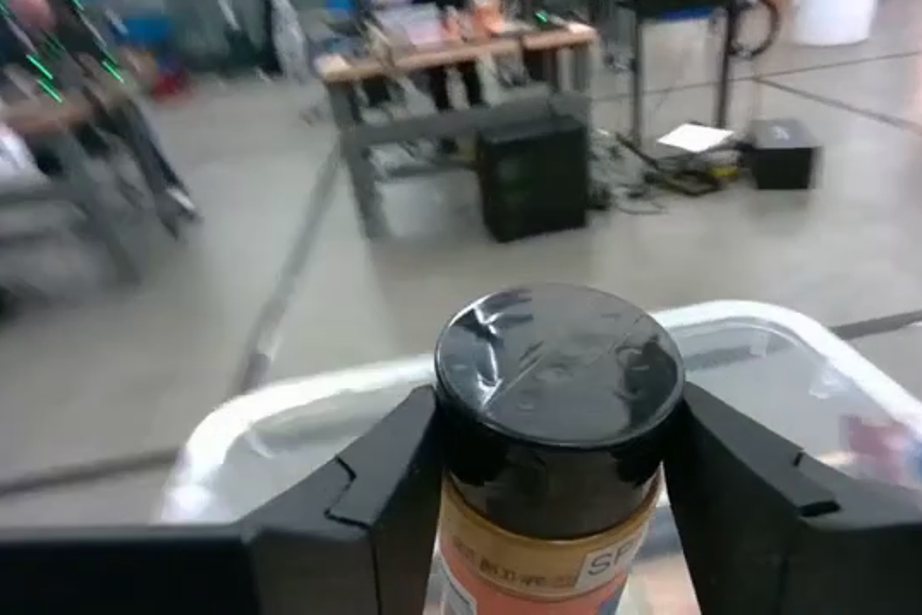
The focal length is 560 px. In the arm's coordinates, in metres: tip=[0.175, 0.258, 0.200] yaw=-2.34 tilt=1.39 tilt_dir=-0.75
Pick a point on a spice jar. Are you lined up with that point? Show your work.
Spice jar: pixel (546, 401)
Going straight down, the gripper lands at: (547, 408)
Offset right in the image ≈ 0.000 m
Offset up in the image ≈ -0.017 m
Image right, in the arm's axes = (cos(yaw), sin(yaw)) = (cos(-2.34), sin(-2.34)) = (-0.696, -0.718)
Image up, in the arm's axes = (-sin(yaw), cos(yaw)) = (0.718, -0.696)
Move = offset right * image right + offset up * image up = 0.000 * (-0.696, -0.718) + (-0.017) * (0.718, -0.696) = (-0.012, 0.012) m
New position = tip + move = (0.175, 0.258) + (-0.012, 0.012) = (0.163, 0.270) m
Distance to move = sqrt((-0.012)^2 + 0.012^2) = 0.017 m
Lined up (within 0.02 m)? 0.017 < 0.02, so yes
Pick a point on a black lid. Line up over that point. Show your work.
Black lid: pixel (555, 511)
Going straight down, the gripper lands at: (547, 408)
Offset right in the image ≈ 0.000 m
Offset up in the image ≈ -0.025 m
Image right, in the arm's axes = (cos(yaw), sin(yaw)) = (cos(-2.34), sin(-2.34)) = (-0.696, -0.718)
Image up, in the arm's axes = (-sin(yaw), cos(yaw)) = (0.718, -0.696)
Move = offset right * image right + offset up * image up = 0.000 * (-0.696, -0.718) + (-0.025) * (0.718, -0.696) = (-0.018, 0.017) m
New position = tip + move = (0.175, 0.258) + (-0.018, 0.017) = (0.157, 0.275) m
Distance to move = sqrt((-0.018)^2 + 0.017^2) = 0.025 m
Lined up before moving (within 0.02 m)? 0.025 >= 0.02, so no
